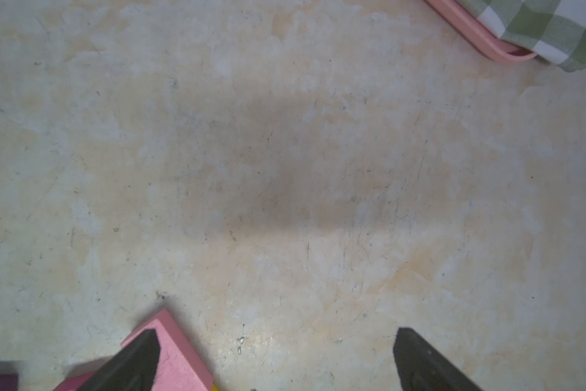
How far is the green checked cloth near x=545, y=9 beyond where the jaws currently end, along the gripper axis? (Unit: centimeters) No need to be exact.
16 cm in the pointing direction.
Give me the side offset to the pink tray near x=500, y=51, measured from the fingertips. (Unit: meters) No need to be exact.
It comes to 0.17 m to the right.
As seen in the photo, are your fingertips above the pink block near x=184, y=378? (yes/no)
Yes.
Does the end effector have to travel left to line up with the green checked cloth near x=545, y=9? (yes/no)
No.
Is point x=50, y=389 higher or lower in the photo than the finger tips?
In the photo, point x=50, y=389 appears lower than the finger tips.
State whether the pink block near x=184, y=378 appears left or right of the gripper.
That's left.
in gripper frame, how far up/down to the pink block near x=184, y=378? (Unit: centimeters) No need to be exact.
The gripper should go 8 cm down.
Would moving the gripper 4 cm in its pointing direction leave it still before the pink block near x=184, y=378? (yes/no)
No.
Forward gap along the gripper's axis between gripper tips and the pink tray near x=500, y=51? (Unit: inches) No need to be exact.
About 6 in.
